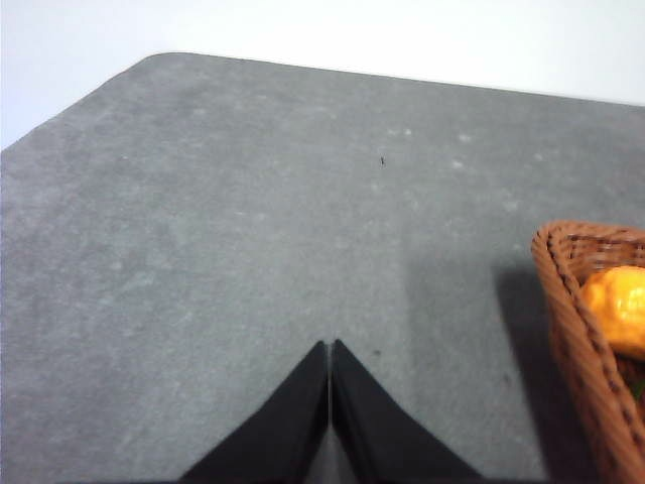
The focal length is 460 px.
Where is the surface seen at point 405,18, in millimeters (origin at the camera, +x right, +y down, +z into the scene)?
(101, -322, 664)

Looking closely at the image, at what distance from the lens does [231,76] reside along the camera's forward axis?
0.650 m

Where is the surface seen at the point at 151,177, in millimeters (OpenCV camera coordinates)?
(-162, -56, 406)

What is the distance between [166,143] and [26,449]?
319 mm

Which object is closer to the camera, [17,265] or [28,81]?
[17,265]

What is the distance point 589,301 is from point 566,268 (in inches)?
1.21

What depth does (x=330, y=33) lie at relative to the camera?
685 mm

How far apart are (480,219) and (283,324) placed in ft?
0.697

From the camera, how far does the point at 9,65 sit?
2.447 ft

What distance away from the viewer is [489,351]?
282mm

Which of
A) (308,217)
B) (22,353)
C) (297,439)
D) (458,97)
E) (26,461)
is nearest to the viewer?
(297,439)

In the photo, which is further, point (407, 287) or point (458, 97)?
point (458, 97)

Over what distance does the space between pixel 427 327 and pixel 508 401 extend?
63 millimetres

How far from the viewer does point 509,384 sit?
10.37 inches

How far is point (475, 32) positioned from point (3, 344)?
671mm

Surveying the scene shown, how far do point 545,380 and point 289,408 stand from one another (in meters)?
0.227

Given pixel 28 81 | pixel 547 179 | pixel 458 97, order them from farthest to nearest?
1. pixel 28 81
2. pixel 458 97
3. pixel 547 179

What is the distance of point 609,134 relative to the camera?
59.9cm

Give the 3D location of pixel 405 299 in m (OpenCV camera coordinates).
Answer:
(0.048, 0.040, 0.312)

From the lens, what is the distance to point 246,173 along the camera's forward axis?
428 mm

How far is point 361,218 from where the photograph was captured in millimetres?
387

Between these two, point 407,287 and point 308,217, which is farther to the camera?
point 308,217

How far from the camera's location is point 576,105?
68.4cm
